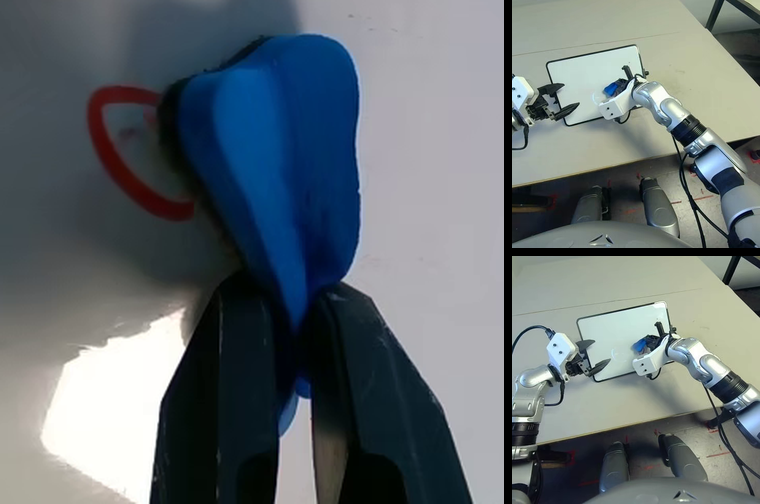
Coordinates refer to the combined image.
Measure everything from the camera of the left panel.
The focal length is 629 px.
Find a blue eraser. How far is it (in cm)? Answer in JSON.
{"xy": [285, 155], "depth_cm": 10.7}
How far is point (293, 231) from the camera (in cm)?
11.1
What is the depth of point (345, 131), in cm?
11.2
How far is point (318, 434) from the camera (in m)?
0.103
